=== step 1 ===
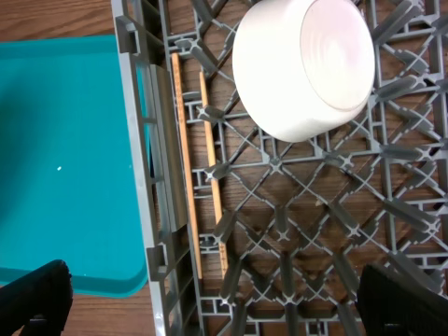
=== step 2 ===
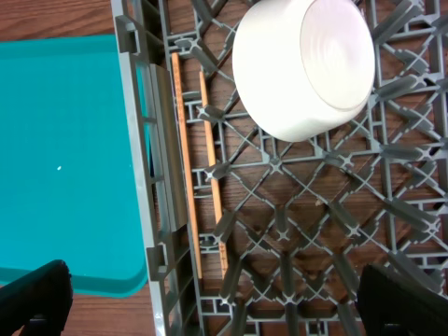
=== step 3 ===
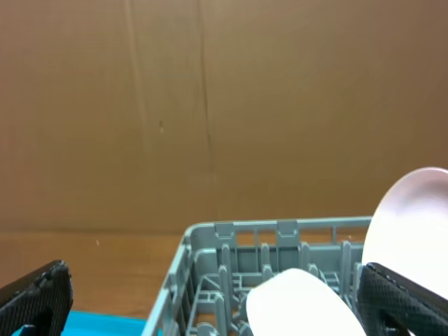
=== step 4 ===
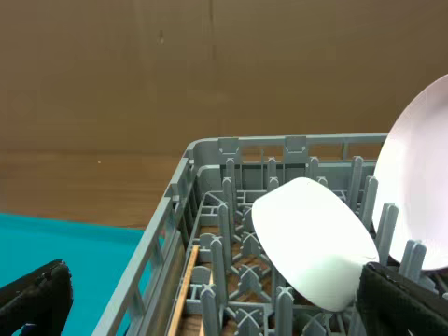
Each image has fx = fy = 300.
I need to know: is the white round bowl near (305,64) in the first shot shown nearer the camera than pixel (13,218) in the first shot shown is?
Yes.
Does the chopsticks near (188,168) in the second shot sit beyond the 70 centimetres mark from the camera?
No.
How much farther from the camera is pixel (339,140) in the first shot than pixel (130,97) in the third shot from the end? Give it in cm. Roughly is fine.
6 centimetres.
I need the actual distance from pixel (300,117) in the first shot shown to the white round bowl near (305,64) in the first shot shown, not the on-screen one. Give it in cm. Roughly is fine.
4 centimetres.
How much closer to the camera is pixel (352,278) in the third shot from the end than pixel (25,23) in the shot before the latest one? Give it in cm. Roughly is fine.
36 centimetres.
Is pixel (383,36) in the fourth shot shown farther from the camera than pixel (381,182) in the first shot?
Yes.
